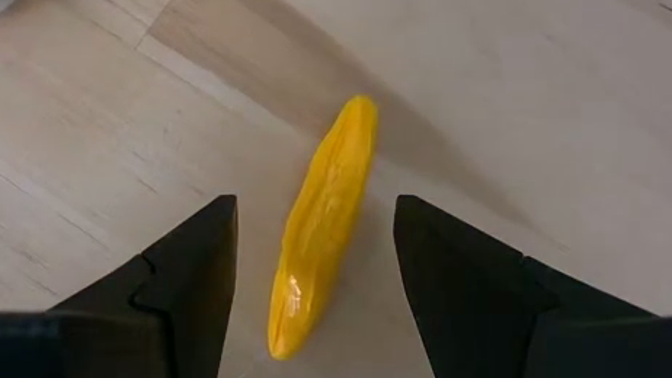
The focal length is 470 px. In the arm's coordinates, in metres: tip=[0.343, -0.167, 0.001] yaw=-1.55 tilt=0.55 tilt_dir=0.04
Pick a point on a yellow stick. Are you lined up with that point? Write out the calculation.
Yellow stick: at (322, 226)
Spot straight below the gripper: (324, 220)
Gap right in the image ~ 0.000 m
Gap up in the image ~ -0.001 m
Image right, in the arm's axes = (cos(yaw), sin(yaw)) = (cos(-1.55), sin(-1.55)) = (0.021, -1.000)
Image up, in the arm's axes = (-sin(yaw), cos(yaw)) = (1.000, 0.021)
Move = gap right * image right + gap up * image up = 0.000 * (0.021, -1.000) + (-0.001) * (1.000, 0.021) = (-0.001, 0.000) m
New position = tip + move = (0.343, -0.167) + (-0.001, 0.000) = (0.342, -0.167) m
Length of the move = sqrt((-0.001)**2 + 0.000**2) = 0.001 m
Lined up (within 0.02 m)? 0.001 < 0.02, so yes
